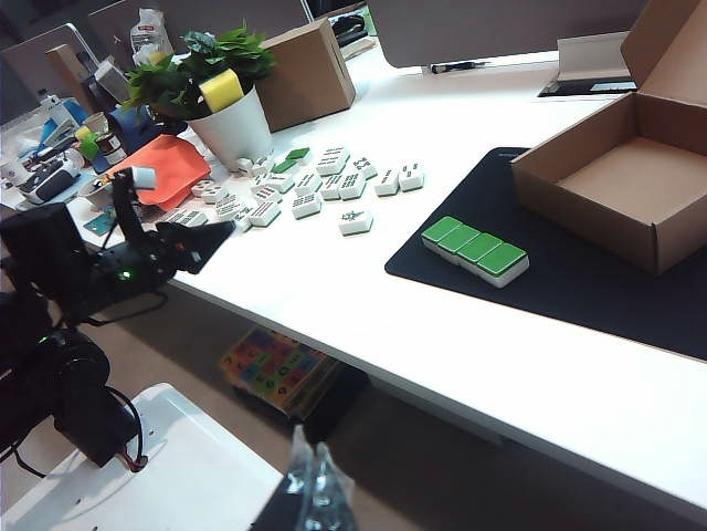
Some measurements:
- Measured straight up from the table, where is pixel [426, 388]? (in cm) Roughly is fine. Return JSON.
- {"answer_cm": 0}
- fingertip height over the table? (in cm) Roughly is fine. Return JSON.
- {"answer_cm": 30}
